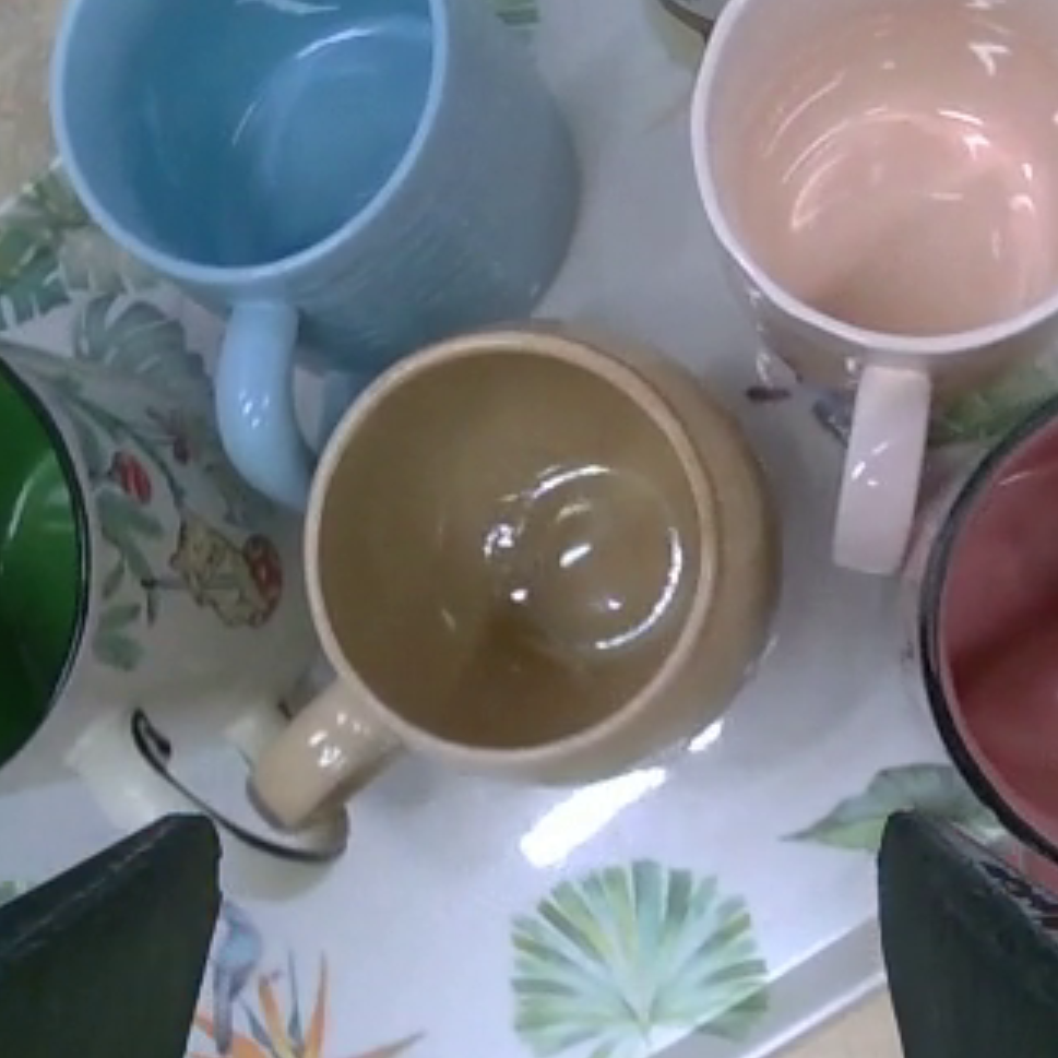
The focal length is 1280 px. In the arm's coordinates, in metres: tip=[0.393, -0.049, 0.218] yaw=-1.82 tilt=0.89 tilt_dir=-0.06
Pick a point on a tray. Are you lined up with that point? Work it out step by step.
Tray: pixel (522, 971)
Where the gripper would land, going straight down: (740, 749)
Offset right in the image ~ -0.059 m
Offset up in the image ~ -0.060 m
Image right, in the arm's axes = (cos(yaw), sin(yaw)) = (cos(-1.82), sin(-1.82)) = (-0.247, -0.969)
Image up, in the arm's axes = (-sin(yaw), cos(yaw)) = (0.969, -0.247)
Move = offset right * image right + offset up * image up = -0.059 * (-0.247, -0.969) + (-0.060) * (0.969, -0.247) = (-0.044, 0.072) m
Target = tip + move = (0.393, -0.049) + (-0.044, 0.072) = (0.349, 0.023) m
Distance to move = sqrt((-0.044)**2 + 0.072**2) = 0.084 m
Lined up (within 0.02 m)? 0.084 >= 0.02, so no
